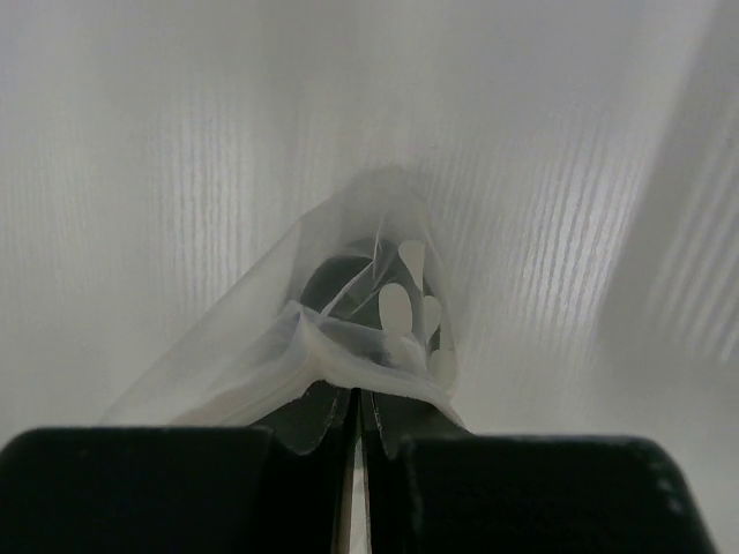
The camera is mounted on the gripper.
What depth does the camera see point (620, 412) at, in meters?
0.210 m.
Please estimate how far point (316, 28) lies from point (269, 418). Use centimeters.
16.0 cm.
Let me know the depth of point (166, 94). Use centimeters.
19.6 cm.
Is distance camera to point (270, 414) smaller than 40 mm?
No.
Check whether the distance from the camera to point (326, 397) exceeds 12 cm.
No.
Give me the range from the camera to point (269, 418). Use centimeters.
8.0 cm.
